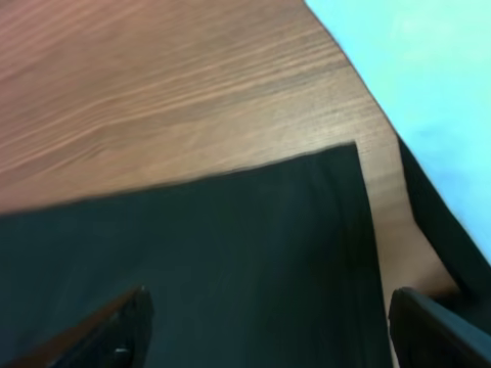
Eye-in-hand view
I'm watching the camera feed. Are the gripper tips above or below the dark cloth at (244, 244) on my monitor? Below
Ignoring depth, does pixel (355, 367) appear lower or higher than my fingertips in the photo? Lower
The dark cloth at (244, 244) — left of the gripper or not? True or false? True
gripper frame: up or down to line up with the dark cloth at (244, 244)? Down
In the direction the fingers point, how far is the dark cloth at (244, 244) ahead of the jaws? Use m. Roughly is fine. 0.14 m
